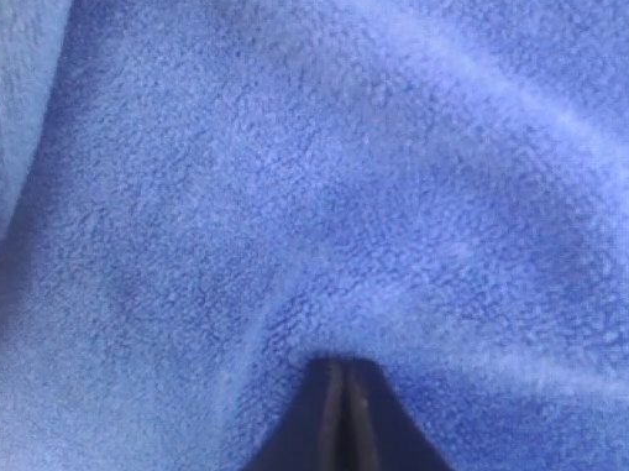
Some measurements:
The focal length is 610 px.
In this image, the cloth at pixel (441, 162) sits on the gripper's right.
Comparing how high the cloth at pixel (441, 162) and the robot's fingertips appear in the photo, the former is higher.
